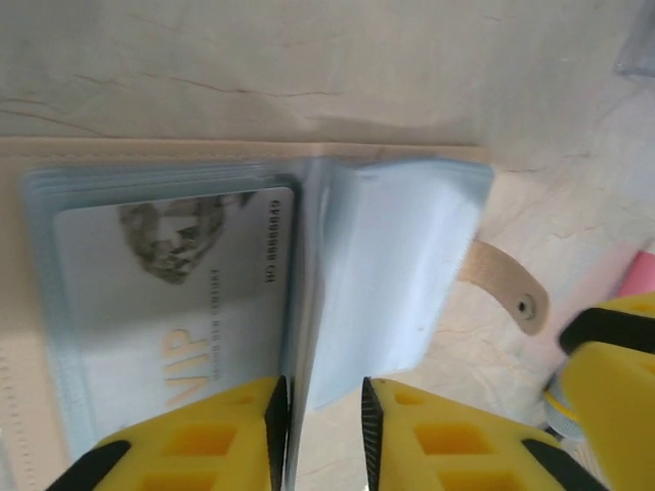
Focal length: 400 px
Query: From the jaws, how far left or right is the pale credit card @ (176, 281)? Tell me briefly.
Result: Something like 0.037 m left.
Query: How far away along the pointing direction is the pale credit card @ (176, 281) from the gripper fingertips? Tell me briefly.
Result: Approx. 0.018 m.
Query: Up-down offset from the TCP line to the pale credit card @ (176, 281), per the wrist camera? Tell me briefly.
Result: Nudge it 0.020 m up.
